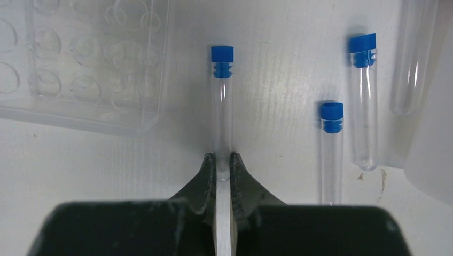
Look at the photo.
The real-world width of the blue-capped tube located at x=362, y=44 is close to 16 mm.
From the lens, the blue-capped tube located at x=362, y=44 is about 125 mm away.
